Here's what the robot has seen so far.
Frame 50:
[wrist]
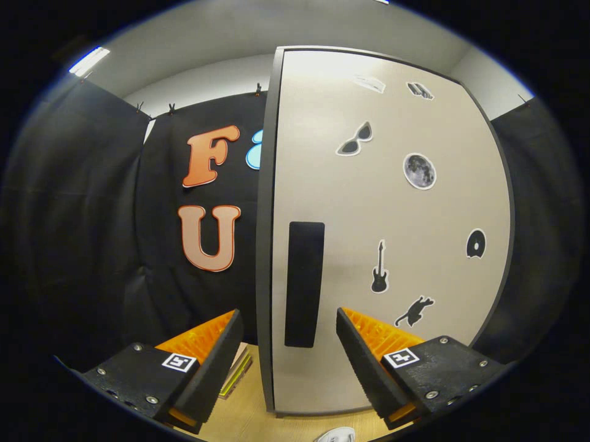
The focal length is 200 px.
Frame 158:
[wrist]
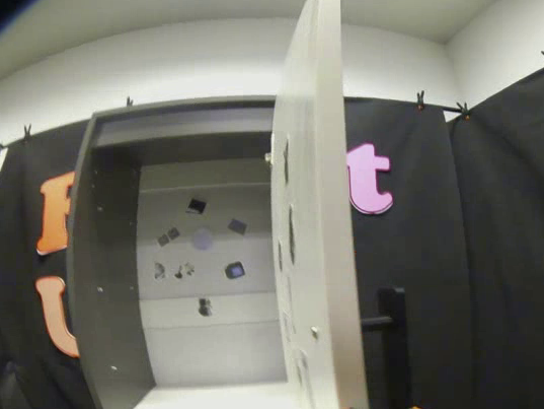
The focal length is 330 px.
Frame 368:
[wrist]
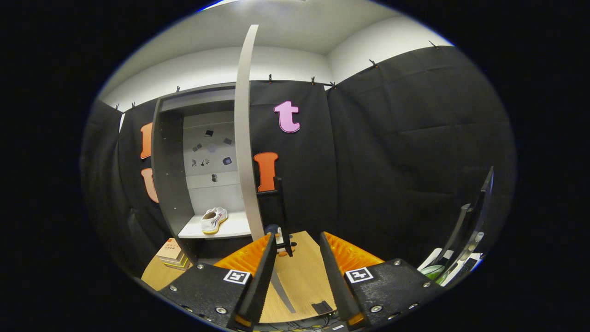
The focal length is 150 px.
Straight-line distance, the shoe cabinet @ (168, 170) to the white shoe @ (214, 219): 317 millimetres.
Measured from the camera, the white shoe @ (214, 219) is 537 millimetres away.
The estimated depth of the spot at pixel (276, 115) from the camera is 1048 millimetres.
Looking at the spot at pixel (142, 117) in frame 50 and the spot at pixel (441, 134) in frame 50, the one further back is the spot at pixel (142, 117) in frame 50.
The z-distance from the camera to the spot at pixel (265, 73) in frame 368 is 1143 millimetres.
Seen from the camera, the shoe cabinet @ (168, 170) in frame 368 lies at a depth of 467 millimetres.
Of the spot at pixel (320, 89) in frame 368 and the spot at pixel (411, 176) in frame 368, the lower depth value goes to the spot at pixel (411, 176) in frame 368.
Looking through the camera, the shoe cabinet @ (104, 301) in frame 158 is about 558 millimetres away.
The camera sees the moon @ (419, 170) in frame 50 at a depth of 190 millimetres.
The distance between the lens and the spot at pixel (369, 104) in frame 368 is 883 millimetres.
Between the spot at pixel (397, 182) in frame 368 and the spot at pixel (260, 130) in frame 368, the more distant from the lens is the spot at pixel (260, 130) in frame 368.
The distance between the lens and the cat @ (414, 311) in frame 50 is 185 millimetres.
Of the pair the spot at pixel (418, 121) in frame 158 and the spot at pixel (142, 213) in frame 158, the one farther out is the spot at pixel (418, 121) in frame 158.
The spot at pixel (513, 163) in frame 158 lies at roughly 948 millimetres from the camera.
